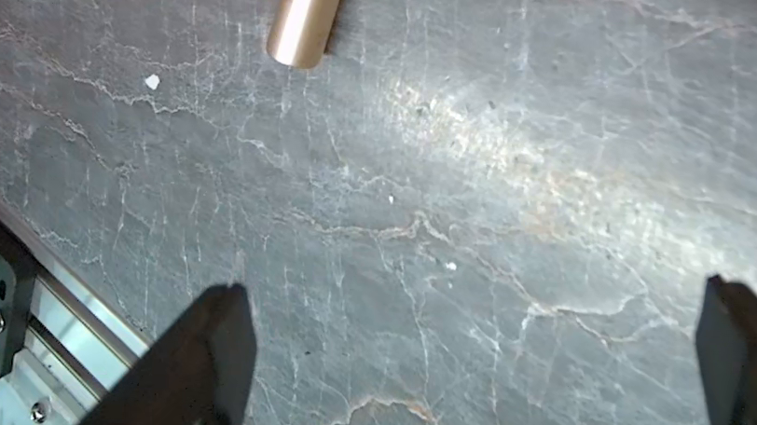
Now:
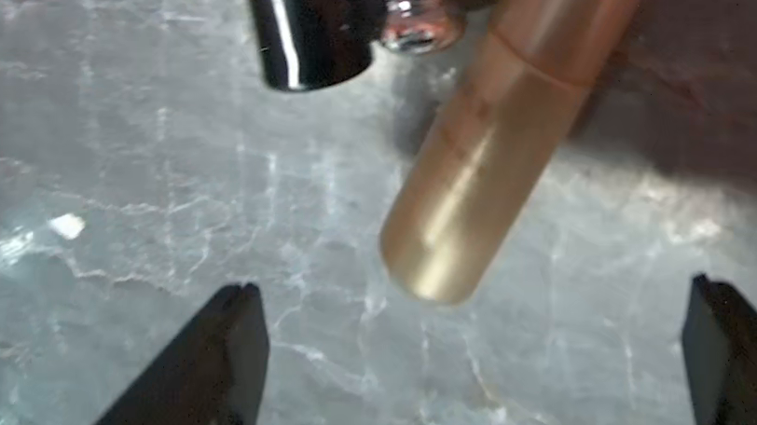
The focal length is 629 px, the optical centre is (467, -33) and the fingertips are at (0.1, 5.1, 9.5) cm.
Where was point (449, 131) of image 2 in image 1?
out of view
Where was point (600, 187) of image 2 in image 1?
[376, 17]
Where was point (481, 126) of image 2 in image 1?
out of view
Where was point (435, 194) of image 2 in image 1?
[287, 9]
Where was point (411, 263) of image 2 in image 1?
[276, 43]
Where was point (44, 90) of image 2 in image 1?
[146, 4]
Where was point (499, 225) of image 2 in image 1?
[320, 27]
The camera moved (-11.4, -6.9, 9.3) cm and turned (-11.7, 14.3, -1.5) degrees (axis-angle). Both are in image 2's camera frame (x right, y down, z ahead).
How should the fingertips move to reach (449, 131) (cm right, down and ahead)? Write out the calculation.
Same point in image 1: out of view, so can't triangulate
Depth by eye ≈ 10.5 cm
Right of the camera = (x − centre x) × depth / focal length = (449 − 467) × 10.5 / 629 = -0.3 cm
Down from the camera = (y − centre y) × depth / focal length = (131 − (-33)) × 10.5 / 629 = 2.7 cm
Offset = (right, down, depth) − fingertips = (-0.3, 2.7, 10.5) − (0.1, 5.1, 9.5) = (-0.4, -2.4, 1.0) cm
Would the fingertips close on that exact spot? no
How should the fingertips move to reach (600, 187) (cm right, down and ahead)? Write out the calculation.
Same point in image 1: (376, 17)
Lens distortion: small
With the camera's turn undone = (376, 17) rotated by (11.7, -14.3, 1.5) degrees = (205, -118)
Parallax in x = 205 − 600 = -395 px
Pixels from centre = 205 − 467 = -262 px
Depth = (focal length × move right − pixels from centre × move ahead) / parallax = (629 × (-11.4) − (-262) × 9.3) / (-395) = (-7170.6 − (-2436.6)) / (-395) = -4734 / (-395) = 12.0 cm
Right of the camera ≈ 2.5 cm
Down from the camera ≈ 3.9 cm
Offset = (right, down, depth) − fingertips = (2.5, 3.9, 12.0) − (0.1, 5.1, 9.5) = (2.4, -1.2, 2.5) cm
Would the fingertips close on that exact spot? no
